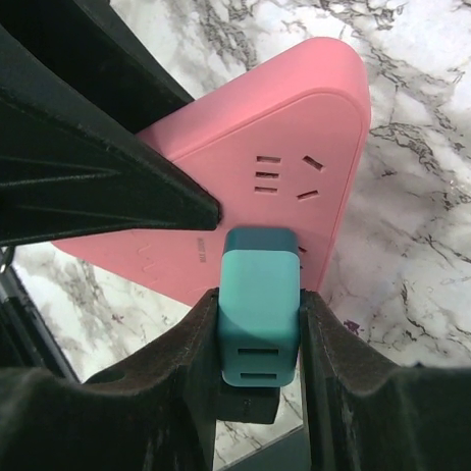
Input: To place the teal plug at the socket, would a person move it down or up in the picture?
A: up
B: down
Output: A
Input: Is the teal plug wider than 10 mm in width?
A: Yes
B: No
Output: A
